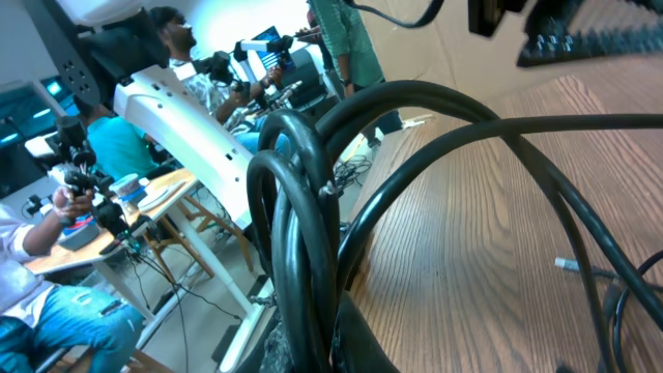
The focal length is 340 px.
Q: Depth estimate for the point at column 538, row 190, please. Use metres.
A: 0.447
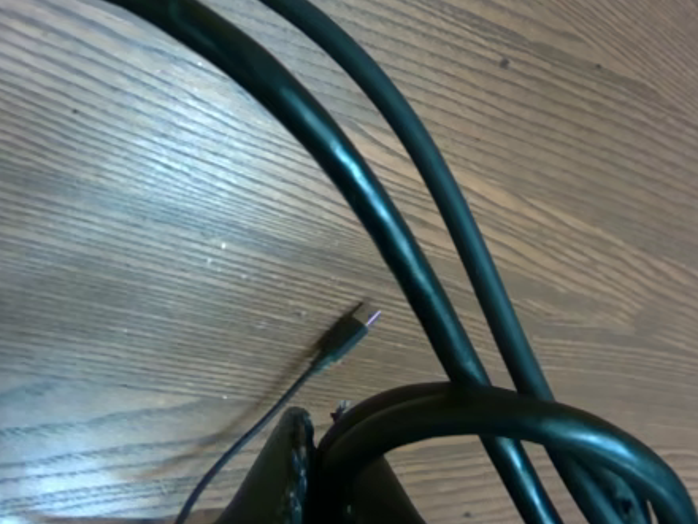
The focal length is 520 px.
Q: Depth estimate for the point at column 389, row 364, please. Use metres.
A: 0.320
